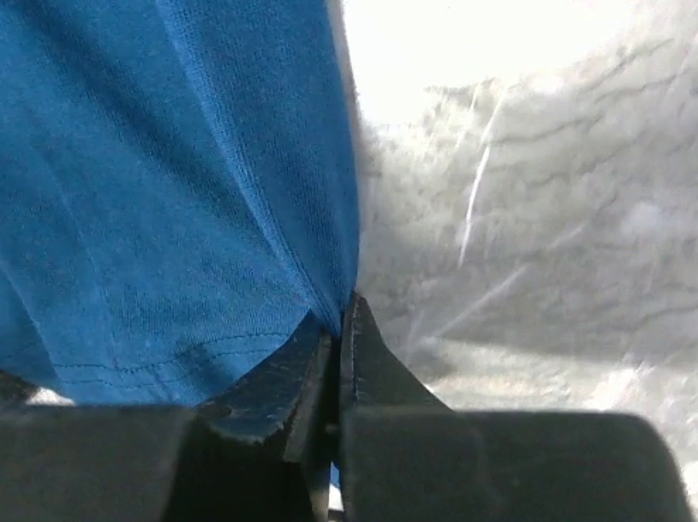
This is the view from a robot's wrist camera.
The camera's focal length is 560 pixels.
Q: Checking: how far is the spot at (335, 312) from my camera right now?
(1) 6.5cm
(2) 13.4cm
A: (2)
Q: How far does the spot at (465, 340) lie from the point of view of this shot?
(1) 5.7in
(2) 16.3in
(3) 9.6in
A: (1)
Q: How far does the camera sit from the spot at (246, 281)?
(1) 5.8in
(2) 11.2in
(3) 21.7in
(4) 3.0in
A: (1)
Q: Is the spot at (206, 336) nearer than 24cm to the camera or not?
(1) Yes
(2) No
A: (1)
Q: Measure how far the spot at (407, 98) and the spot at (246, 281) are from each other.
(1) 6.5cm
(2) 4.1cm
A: (1)
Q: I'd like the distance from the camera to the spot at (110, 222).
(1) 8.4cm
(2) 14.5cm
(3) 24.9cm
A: (2)
